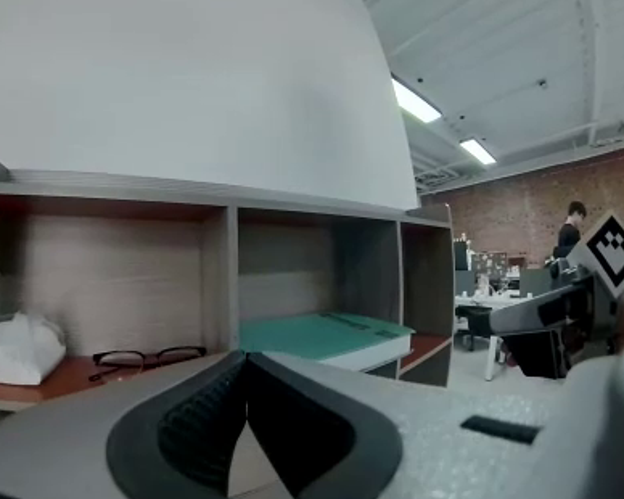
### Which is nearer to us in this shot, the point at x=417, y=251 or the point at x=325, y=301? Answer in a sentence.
Looking at the point at x=417, y=251 and the point at x=325, y=301, the camera sits closer to the point at x=325, y=301.

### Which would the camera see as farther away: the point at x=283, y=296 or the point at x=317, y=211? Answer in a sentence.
Given the point at x=283, y=296 and the point at x=317, y=211, the farther one from the lens is the point at x=283, y=296.

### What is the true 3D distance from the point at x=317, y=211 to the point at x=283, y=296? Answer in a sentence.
The point at x=317, y=211 and the point at x=283, y=296 are 7.1 in apart.

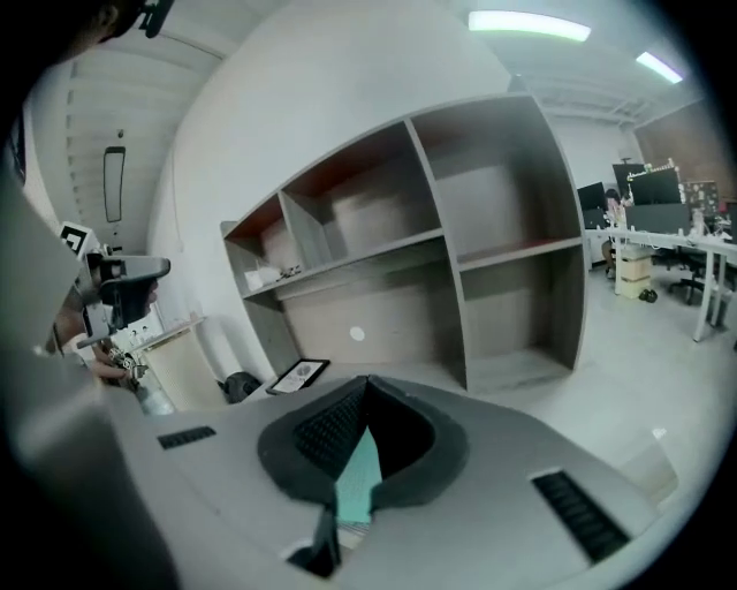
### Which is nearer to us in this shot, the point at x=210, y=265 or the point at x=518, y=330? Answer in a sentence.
Looking at the point at x=210, y=265 and the point at x=518, y=330, the camera sits closer to the point at x=518, y=330.

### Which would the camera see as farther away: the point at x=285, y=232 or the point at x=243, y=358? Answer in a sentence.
Given the point at x=285, y=232 and the point at x=243, y=358, the farther one from the lens is the point at x=243, y=358.

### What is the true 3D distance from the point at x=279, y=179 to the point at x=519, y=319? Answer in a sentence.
The point at x=279, y=179 and the point at x=519, y=319 are 32.2 in apart.

